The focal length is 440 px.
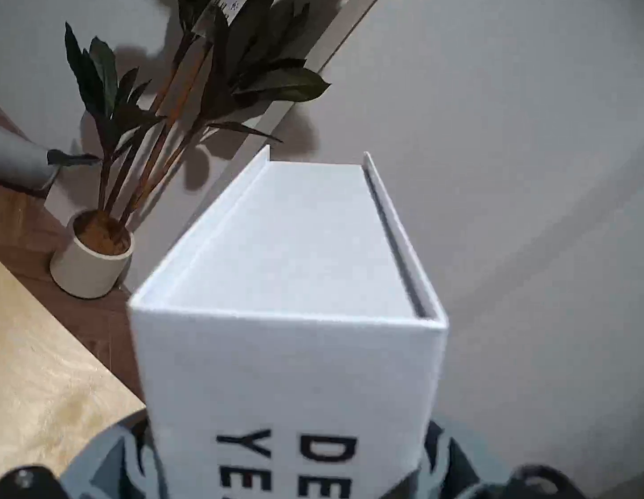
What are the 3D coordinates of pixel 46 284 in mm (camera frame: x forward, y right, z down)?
(1284, -881, 106)

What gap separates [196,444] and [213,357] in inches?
0.76

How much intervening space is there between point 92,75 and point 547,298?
1.284 meters

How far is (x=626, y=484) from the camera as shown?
1411 millimetres

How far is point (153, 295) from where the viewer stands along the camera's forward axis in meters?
0.070

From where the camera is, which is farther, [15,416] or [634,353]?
[634,353]

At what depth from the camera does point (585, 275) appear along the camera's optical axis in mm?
1067

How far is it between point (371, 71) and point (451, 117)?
26.3 centimetres

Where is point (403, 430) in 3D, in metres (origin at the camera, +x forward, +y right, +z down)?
(0.072, 0.014, 0.031)

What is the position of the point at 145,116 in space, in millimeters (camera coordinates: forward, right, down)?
(910, -380, -294)

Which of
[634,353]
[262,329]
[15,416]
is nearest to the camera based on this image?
[262,329]

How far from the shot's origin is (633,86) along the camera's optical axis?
1057 mm

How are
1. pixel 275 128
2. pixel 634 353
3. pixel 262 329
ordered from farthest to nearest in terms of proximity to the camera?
1. pixel 275 128
2. pixel 634 353
3. pixel 262 329

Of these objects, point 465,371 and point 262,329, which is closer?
point 262,329

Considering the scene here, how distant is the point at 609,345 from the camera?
1.103 m

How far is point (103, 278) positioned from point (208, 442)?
55.85 inches

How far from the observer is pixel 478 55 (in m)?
1.150

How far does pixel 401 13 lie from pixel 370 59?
14.4 centimetres

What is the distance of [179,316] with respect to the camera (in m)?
0.066

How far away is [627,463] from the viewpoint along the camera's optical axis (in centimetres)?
138.4

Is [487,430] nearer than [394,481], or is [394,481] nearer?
[394,481]

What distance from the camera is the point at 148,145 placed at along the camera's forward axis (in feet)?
4.172

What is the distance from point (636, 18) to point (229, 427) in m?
1.389
